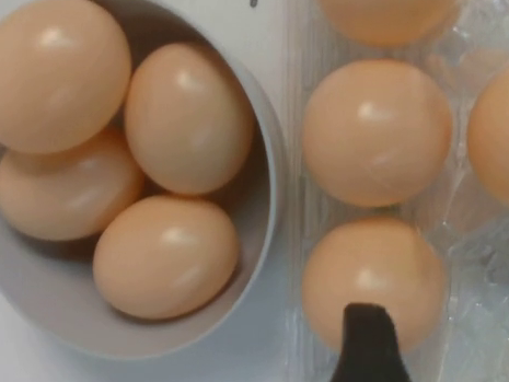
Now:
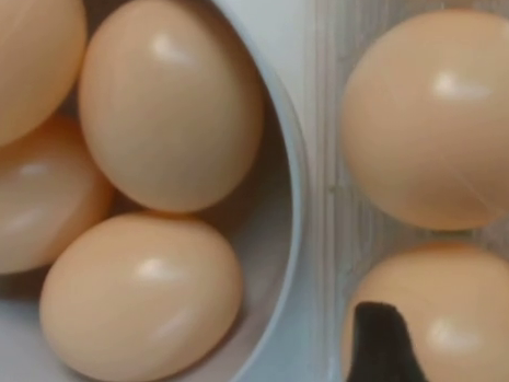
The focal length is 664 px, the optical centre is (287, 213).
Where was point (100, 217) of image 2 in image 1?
[136, 197]
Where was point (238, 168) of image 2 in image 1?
[235, 164]
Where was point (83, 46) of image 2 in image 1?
[129, 79]
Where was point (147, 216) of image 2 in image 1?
[170, 197]
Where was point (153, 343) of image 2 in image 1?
[174, 288]
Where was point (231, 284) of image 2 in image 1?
[230, 248]
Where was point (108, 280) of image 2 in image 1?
[143, 243]
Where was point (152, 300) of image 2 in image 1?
[174, 258]
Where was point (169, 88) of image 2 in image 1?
[187, 109]
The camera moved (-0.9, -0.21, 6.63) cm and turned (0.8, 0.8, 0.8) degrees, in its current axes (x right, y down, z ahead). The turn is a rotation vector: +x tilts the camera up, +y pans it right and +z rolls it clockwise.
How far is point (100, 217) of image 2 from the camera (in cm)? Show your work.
Match in image 1: (136, 197)
Lens distortion: small
With the camera's turn undone = (136, 197) rotated by (-0.8, -0.8, -0.8) degrees = (126, 208)
Disparity in x = 126 - 100 = 26 px
Pixels from centre = 126 - 287 = -161 px
Depth = (focal length × move right - pixels from centre × move ahead) / disparity = (664 × (-0.9) - (-161) × 6.63) / 26 = (-597.6 - (-1067.43)) / 26 = 469.83 / 26 = 18.1 cm
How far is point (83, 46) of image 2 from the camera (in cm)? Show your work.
Match in image 1: (129, 79)
Lens distortion: small
With the camera's turn undone = (129, 79) rotated by (-0.8, -0.8, -0.8) degrees = (118, 90)
Disparity in y = 90 - 46 = 44 px
Pixels from centre = 90 - 213 = -123 px
Depth = (focal length × move down - pixels from centre × move ahead) / disparity = (664 × (-0.21) - (-123) × 6.63) / 44 = (-139.44 - (-815.49)) / 44 = 676.05 / 44 = 15.4 cm
